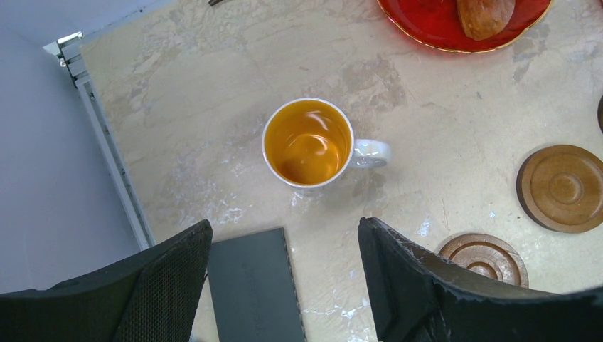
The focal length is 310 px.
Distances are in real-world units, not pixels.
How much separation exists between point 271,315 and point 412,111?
0.312m

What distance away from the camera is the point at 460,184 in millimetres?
391

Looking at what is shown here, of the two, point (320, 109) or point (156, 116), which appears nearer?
point (320, 109)

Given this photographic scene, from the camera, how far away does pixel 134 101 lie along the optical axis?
43.1 centimetres

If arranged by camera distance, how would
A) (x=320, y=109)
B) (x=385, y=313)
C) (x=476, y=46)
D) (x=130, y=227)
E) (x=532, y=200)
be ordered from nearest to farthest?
(x=385, y=313) < (x=320, y=109) < (x=532, y=200) < (x=476, y=46) < (x=130, y=227)

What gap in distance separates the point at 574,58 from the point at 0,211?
68.3 cm

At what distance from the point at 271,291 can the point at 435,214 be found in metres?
0.226

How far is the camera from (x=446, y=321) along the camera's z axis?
2.65 inches

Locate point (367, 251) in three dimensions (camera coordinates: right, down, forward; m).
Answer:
(0.027, 0.033, 0.133)

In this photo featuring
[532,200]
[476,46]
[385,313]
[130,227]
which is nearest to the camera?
[385,313]

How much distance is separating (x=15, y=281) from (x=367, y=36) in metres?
0.473

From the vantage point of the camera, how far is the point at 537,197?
1.229ft

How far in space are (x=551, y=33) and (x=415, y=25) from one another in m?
0.184

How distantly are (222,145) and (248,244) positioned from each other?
0.453ft

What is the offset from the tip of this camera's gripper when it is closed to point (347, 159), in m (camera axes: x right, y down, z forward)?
(0.046, -0.038, 0.133)

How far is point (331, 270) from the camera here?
0.385 meters

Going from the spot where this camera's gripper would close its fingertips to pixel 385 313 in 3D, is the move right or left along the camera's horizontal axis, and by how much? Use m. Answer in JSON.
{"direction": "right", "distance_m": 0.036}

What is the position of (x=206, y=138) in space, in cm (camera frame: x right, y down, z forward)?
(-13.6, -4.8, 41.8)

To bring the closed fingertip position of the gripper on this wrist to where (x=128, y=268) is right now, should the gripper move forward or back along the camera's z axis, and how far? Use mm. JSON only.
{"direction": "back", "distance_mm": 63}

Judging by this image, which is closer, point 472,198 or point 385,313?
point 385,313

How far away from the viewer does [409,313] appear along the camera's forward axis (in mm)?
88

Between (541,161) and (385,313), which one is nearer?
(385,313)

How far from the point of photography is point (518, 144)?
0.393 meters

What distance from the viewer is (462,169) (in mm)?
393

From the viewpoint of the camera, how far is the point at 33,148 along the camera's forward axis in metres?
0.350

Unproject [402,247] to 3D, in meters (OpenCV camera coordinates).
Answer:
(0.033, 0.025, 0.103)

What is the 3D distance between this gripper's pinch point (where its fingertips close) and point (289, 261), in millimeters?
257
